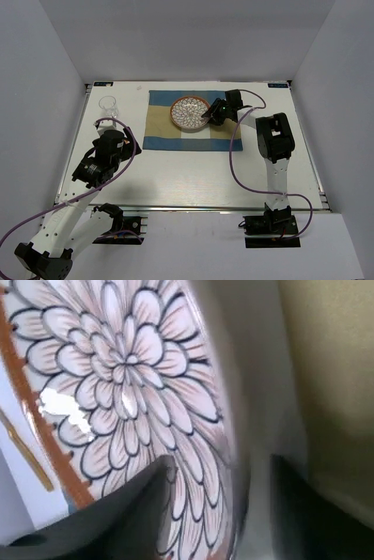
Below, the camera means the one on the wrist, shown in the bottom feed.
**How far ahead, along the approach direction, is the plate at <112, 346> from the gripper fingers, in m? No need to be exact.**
0.07 m more.

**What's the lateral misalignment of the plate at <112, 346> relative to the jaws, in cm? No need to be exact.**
Something like 5 cm left.

